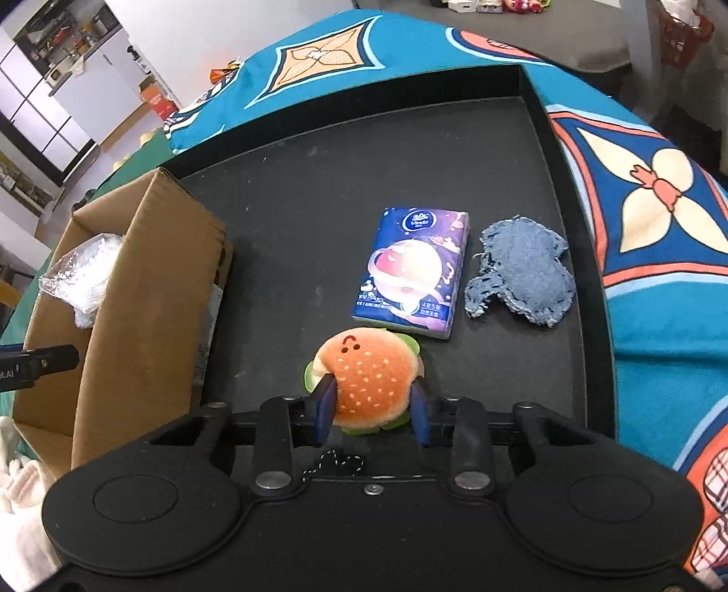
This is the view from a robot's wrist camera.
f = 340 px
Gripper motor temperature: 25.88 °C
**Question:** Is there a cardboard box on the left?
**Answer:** Yes, there is.

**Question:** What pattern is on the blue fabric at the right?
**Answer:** It has large cream flowers with orange centers on dark blue.

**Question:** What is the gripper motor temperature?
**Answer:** The gripper motor temperature is 25.88 °C.

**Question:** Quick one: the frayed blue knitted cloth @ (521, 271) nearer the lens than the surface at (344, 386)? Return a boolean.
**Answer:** False

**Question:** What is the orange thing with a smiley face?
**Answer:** It is a plush hamburger toy.

